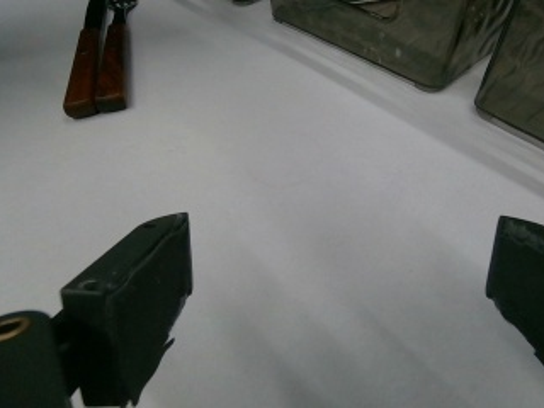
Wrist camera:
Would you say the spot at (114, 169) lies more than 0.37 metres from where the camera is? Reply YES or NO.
NO
